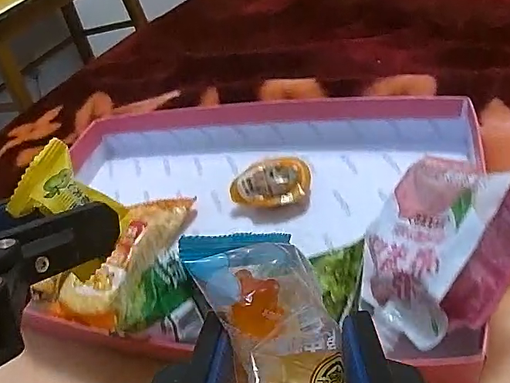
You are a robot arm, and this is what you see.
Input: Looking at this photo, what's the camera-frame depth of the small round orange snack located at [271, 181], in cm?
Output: Its depth is about 27.1 cm.
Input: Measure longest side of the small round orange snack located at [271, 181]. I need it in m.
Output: Best guess, 0.047 m.
